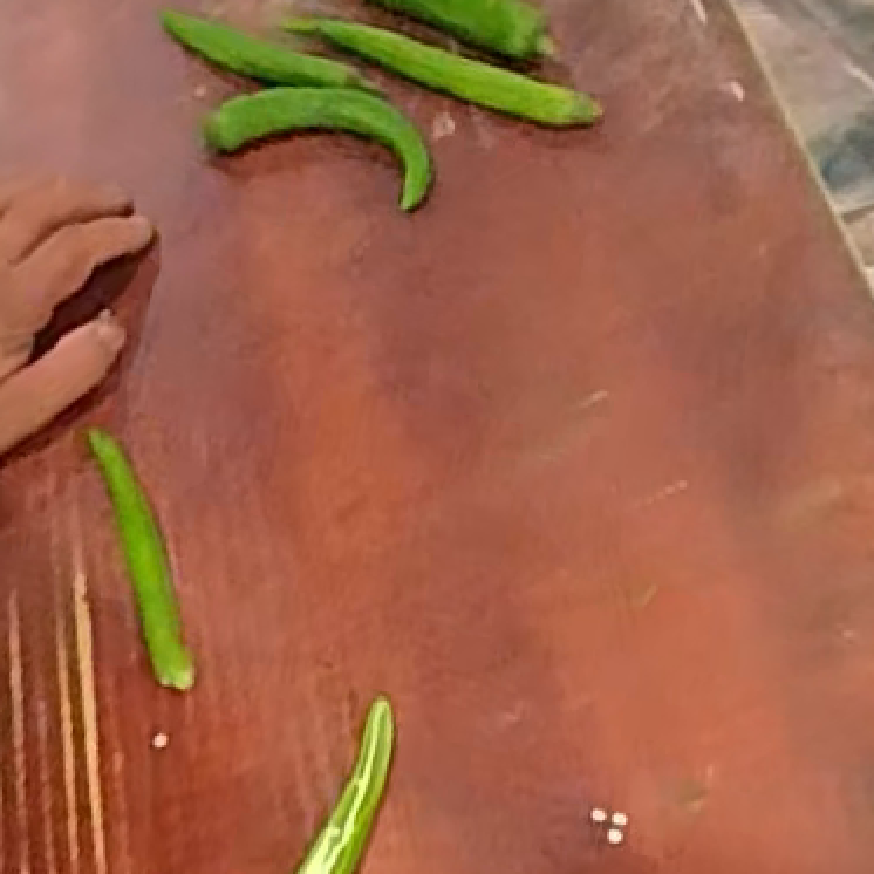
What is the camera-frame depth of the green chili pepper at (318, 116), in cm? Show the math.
Edges: (207, 114), (433, 185)
Real size parallel to the image plane ~ 10.4 cm
Size in pixels = sqrt((433 - 207)**2 + (185 - 114)**2) = 237 px
Focal length ~ 1360 px
Depth = focal length * real size / size in pixels = 1360 * 10.4 / 237 = 59.7 cm
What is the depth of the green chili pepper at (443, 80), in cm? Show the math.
Edges: (288, 22), (599, 121)
Real size parallel to the image plane ~ 14.6 cm
Size in pixels = sqrt((599 - 288)**2 + (121 - 22)**2) = 326 px
Depth = focal length * real size / size in pixels = 1360 * 14.6 / 326 = 60.9 cm
